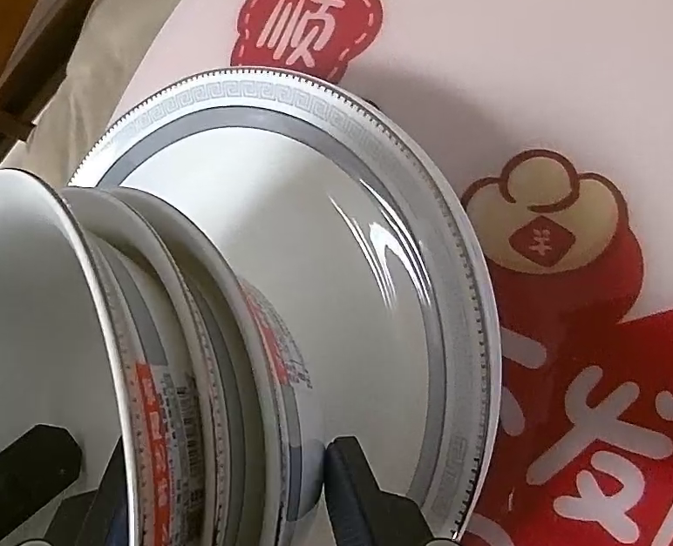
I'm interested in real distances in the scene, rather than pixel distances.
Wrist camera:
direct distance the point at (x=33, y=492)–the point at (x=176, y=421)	2.8 inches
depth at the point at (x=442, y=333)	5.2 inches
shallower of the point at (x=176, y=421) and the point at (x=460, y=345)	the point at (x=176, y=421)
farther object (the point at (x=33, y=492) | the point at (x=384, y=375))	the point at (x=384, y=375)
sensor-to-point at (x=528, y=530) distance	5.4 inches
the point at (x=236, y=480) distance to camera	3.4 inches
